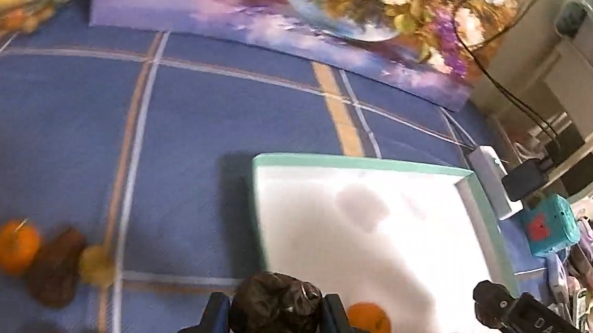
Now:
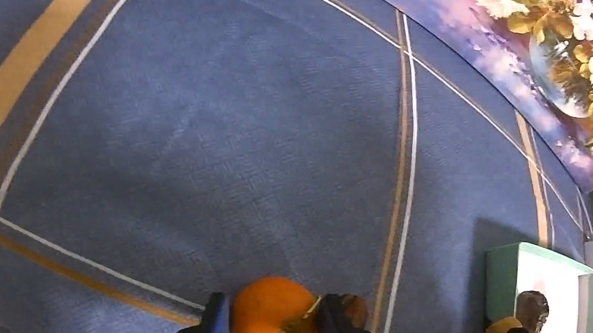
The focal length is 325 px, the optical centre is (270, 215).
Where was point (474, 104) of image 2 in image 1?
[236, 72]
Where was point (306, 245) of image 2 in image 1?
[49, 205]
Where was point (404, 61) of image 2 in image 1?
[146, 69]
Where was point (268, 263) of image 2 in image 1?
[26, 220]
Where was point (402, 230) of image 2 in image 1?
[126, 181]
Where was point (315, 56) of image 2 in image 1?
[67, 94]
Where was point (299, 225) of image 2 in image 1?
[44, 195]
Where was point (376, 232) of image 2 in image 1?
[102, 186]
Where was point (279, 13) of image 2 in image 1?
[48, 76]
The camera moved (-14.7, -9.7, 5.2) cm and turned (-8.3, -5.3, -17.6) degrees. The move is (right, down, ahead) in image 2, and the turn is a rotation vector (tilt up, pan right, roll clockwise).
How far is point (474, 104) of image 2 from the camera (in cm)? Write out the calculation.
Same point in image 1: (236, 72)
Lens distortion: too large to triangulate
Depth by eye ≈ 25.3 cm
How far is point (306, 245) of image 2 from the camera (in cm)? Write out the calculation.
Same point in image 1: (49, 205)
Lens distortion: too large to triangulate
Depth by eye ≈ 15.4 cm
